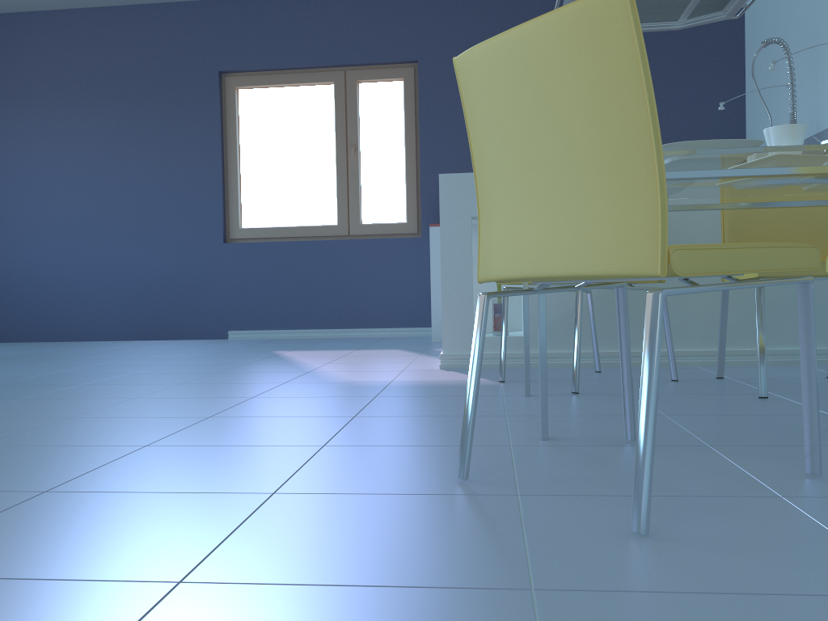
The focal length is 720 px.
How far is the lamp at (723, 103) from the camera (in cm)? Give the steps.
Endpoints: (718, 108), (787, 83)
Actual span ≈ 43.4 cm
Span in pixels = sqrt((787 - 718)^2 + (108 - 83)^2) = 73 px
Depth = focal length * actual span / span in pixels = 720 * 43.4 / 73 = 428.1 cm
